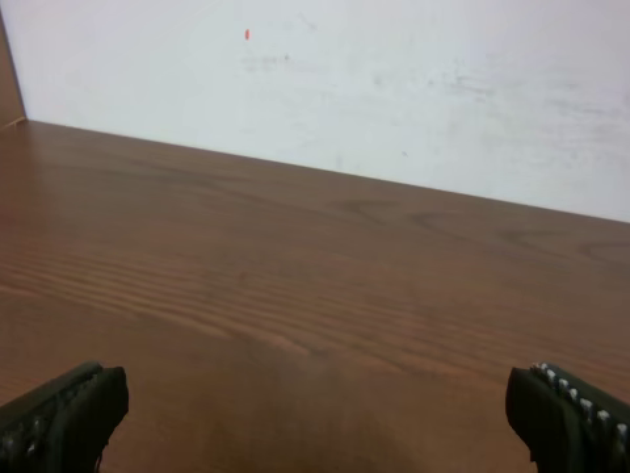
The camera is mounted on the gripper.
Q1. Estimate how far from the lens the spot at pixel (427, 78) is. (Unit: cm) Roughly is fine. Reply in plain English.
A1. It's 54 cm away.

Q2. Find the distance between the spot at pixel (137, 312) and the spot at pixel (198, 109). (Unit: cm) Roughly is fine. Reply in plain English.
A2. I get 37 cm.

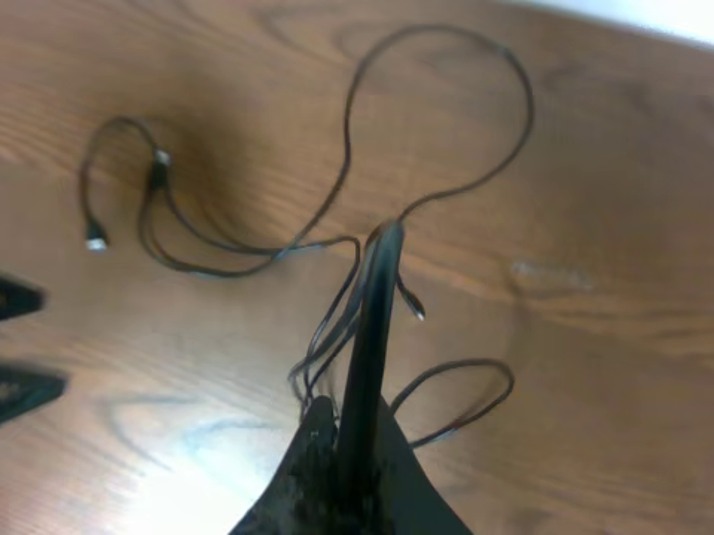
Q3. Estimate how far from the lens the spot at pixel (5, 370) is. (Unit: cm) Roughly is fine. Reply in plain English.
A3. It's 24 cm away.

Q4. Find the distance between the spot at pixel (560, 373) and the spot at pixel (601, 284). (Unit: cm) Roughly is fine. Reply in plain English.
A4. I get 10 cm.

